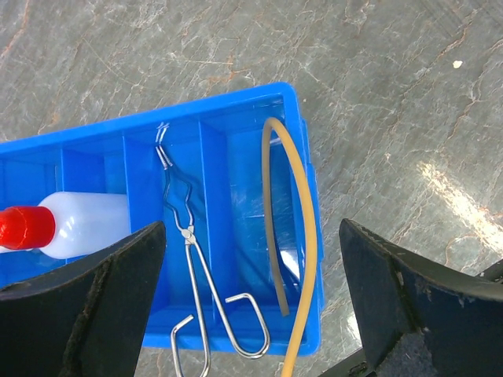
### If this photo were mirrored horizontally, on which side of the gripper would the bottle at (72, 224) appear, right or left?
right

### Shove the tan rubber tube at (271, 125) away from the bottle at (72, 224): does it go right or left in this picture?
right

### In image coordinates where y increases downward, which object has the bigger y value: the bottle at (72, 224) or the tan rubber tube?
the bottle

